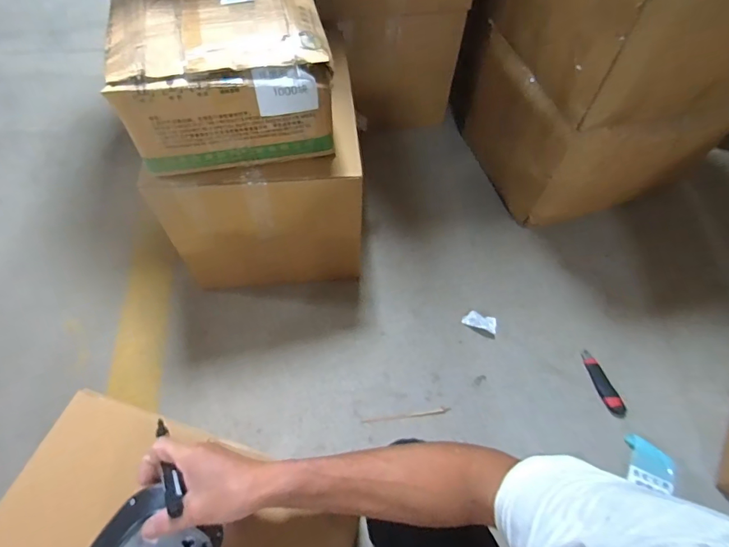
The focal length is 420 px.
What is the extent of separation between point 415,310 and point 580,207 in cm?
55.7

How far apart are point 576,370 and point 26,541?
1.068m

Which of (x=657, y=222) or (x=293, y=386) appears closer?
(x=293, y=386)

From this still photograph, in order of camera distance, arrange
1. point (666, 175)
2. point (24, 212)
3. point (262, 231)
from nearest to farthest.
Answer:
1. point (262, 231)
2. point (666, 175)
3. point (24, 212)

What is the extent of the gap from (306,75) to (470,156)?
32.41 inches

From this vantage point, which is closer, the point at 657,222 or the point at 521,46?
the point at 521,46

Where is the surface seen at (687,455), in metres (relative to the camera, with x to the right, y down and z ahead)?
(0.685, 0.386, 0.894)

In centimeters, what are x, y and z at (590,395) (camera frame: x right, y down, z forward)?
(53.7, 29.2, 100.2)

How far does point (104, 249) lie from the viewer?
4.496ft

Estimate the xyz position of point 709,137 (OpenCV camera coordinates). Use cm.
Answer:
(82.5, -32.5, 100.6)

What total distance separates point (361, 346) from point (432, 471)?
2.070 feet

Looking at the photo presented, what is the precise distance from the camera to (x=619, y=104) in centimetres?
88.1

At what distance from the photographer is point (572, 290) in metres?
1.156

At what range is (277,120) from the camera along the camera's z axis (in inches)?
29.22

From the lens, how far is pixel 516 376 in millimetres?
1038

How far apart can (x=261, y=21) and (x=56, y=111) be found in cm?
122.1

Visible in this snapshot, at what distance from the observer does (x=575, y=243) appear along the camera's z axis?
1235mm

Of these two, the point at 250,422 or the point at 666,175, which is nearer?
the point at 250,422

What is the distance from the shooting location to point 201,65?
654 millimetres

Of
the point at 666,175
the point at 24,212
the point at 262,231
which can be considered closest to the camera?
the point at 262,231

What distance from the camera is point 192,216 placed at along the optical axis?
0.889 metres

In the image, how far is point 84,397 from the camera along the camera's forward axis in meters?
0.581

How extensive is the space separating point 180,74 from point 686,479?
1.219 meters
